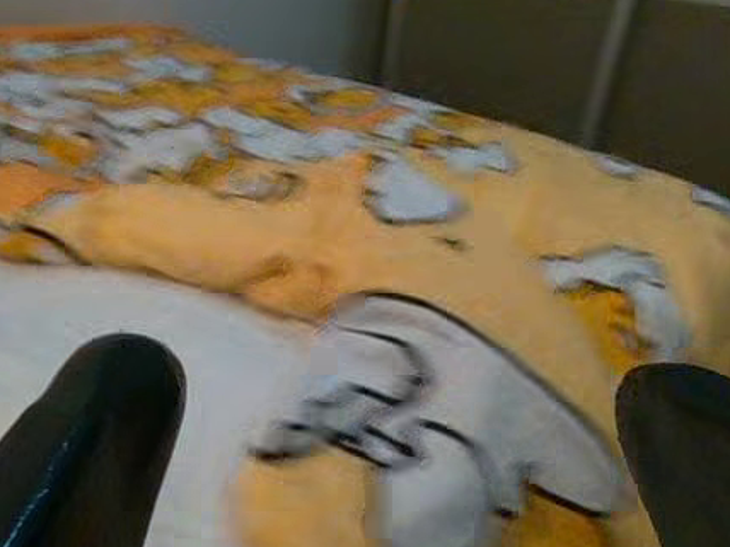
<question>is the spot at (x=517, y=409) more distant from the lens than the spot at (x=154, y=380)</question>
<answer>Yep</answer>
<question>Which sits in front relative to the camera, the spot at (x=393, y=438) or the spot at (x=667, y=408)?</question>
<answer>spot at (x=667, y=408)</answer>
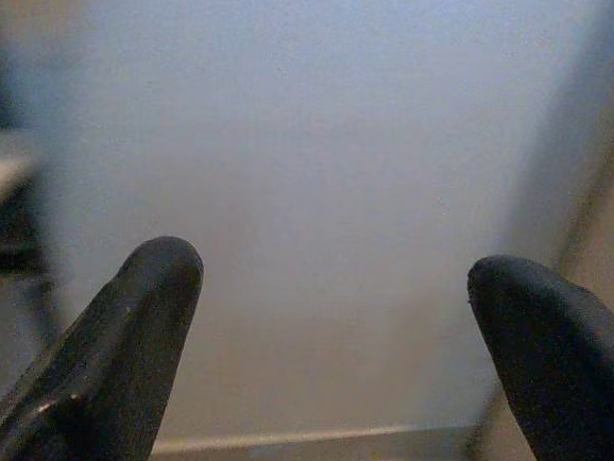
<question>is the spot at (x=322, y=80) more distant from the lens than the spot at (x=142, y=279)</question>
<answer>Yep</answer>
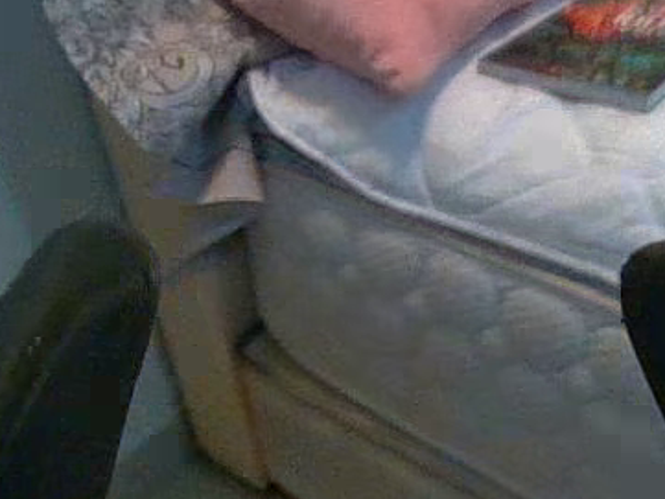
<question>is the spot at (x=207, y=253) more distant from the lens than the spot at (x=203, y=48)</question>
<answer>Yep</answer>
